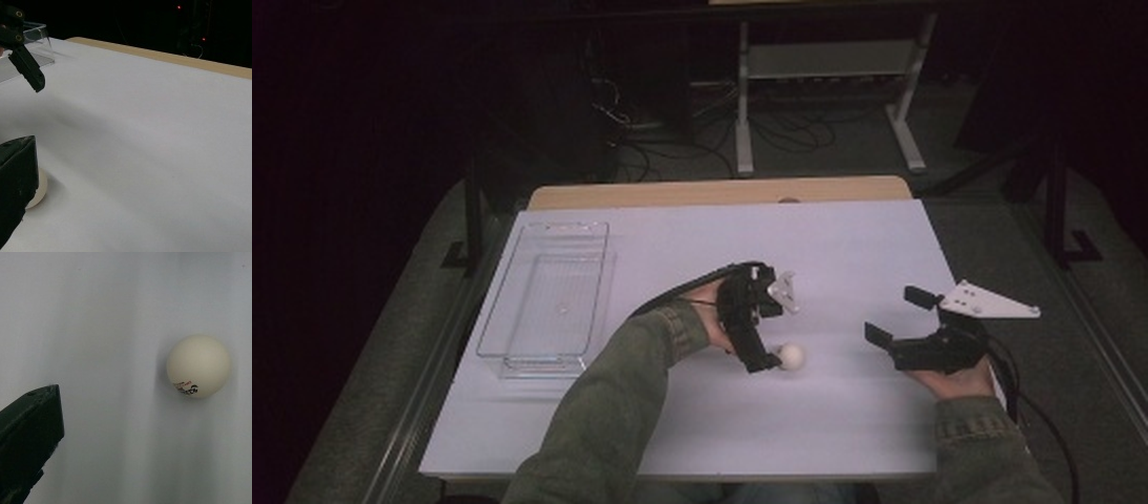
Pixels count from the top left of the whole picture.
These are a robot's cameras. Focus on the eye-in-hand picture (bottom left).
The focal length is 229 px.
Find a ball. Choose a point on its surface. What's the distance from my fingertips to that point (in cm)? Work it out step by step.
Where the fingertips would meet: at (172, 393), depth ≈ 11.4 cm
Ball: at (197, 365), depth ≈ 13.0 cm
Ahead = object depth - fingertip depth = 13.0 - 11.4 = 1.6 cm
Right of the fingertips ≈ 1.6 cm
Down from the fingertips ≈ -1.4 cm
Total distance = sqrt(ahead^2 + right^2 + down^2) = sqrt(1.6^2 + 1.6^2 + (-1.4)^2) = 2.7 cm
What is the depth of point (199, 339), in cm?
13.5
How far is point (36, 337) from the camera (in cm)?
19.3
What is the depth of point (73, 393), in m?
0.178
